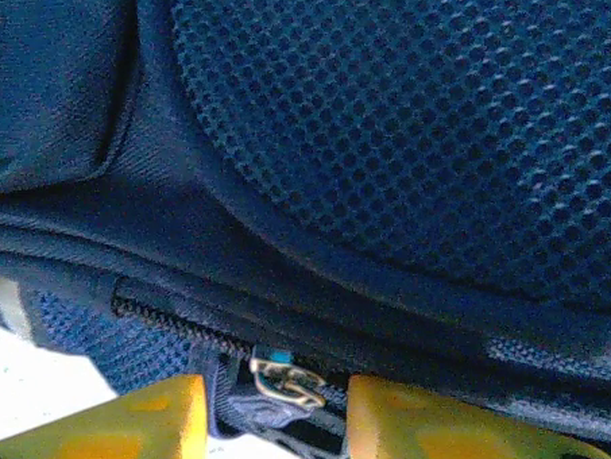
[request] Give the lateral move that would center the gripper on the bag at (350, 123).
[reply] 1.1 centimetres right.
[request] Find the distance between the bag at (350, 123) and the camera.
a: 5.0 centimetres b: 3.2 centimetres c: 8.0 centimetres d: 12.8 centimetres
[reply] c
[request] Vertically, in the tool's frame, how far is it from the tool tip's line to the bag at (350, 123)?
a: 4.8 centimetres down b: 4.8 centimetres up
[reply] b
